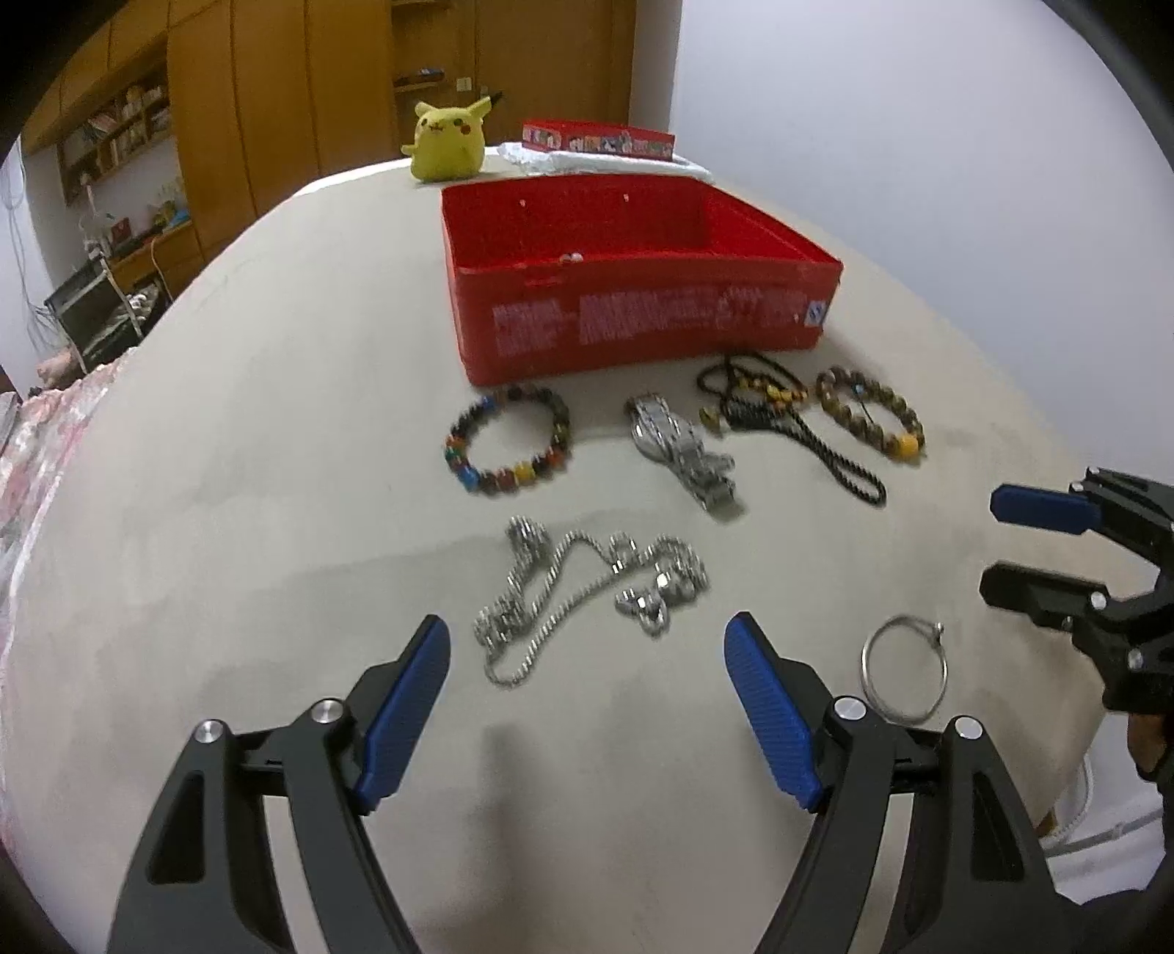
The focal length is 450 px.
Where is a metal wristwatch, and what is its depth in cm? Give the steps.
Position in the image: (683, 447)
Edges: (668, 468), (699, 432)
Size in pixels = √((699 − 668)² + (468 − 432)²) = 48 px
Actual size ≈ 2.2 cm
Depth = focal length × actual size ÷ size in pixels = 450 × 2.2 ÷ 48 = 20.6 cm
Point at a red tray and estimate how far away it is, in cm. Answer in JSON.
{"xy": [637, 323], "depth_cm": 23.1}
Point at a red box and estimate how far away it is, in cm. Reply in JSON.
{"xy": [599, 137], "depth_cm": 62.1}
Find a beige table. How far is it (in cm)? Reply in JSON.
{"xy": [219, 456], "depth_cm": 19.6}
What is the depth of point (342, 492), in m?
0.184
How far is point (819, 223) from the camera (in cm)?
112.2
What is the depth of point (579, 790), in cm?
11.7
